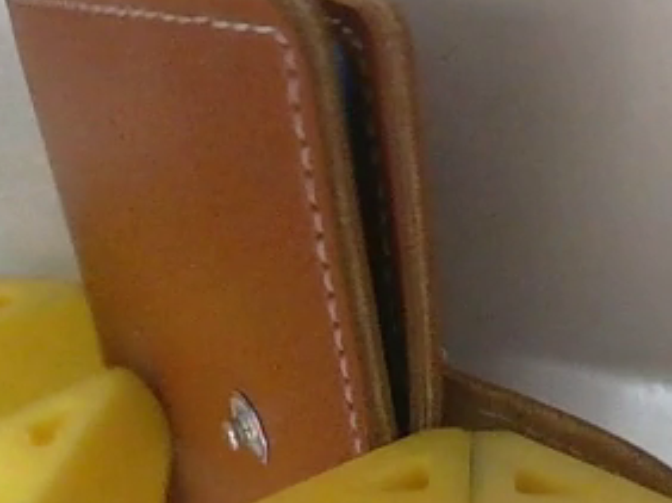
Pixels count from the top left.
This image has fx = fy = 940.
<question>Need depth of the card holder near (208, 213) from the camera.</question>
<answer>10.7cm.</answer>
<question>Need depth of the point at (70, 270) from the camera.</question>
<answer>16.9cm.</answer>
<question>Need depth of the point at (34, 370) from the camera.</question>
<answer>15.7cm.</answer>
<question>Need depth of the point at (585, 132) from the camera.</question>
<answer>10.3cm.</answer>
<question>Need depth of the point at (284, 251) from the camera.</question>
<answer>9.8cm.</answer>
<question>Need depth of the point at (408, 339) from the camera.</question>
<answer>9.9cm.</answer>
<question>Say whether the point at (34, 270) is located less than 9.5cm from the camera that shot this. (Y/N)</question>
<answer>N.</answer>
